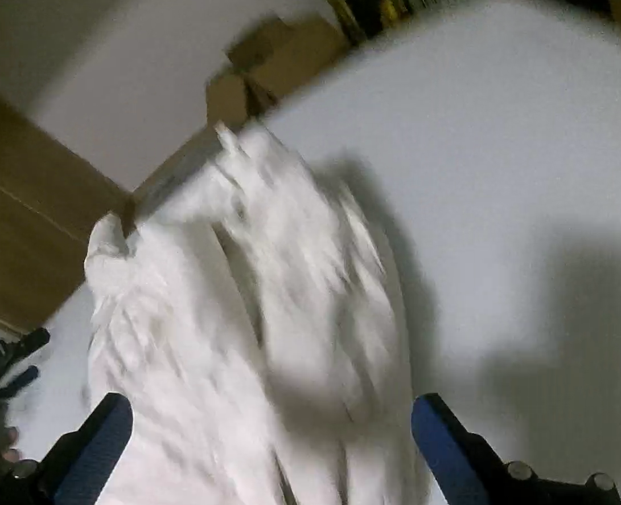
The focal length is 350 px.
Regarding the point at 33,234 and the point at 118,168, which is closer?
the point at 33,234

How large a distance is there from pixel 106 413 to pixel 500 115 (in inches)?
11.98

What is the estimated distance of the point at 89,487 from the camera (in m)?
0.06

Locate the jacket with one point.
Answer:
(250,354)

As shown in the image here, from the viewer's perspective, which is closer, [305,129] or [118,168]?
[305,129]

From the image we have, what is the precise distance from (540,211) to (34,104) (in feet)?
6.99

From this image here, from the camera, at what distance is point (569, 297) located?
0.487 feet

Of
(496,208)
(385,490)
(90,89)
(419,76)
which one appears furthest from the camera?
(90,89)

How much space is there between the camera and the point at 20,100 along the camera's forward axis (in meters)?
1.28

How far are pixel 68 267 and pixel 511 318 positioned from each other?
1.51 metres

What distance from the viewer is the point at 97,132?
158.2 cm

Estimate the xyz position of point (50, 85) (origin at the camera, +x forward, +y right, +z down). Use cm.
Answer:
(130.1, -130.3, -94.9)

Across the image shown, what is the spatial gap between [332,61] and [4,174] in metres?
1.46

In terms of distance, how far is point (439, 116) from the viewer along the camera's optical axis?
26.9cm

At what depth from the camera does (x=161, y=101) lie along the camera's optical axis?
1.57 metres

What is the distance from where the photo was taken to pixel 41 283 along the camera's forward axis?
1024 millimetres

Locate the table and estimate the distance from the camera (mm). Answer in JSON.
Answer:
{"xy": [529, 178], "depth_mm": 195}

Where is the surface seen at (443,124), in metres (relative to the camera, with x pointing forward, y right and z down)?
(0.261, 0.110, -0.107)

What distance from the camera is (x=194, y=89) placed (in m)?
1.58
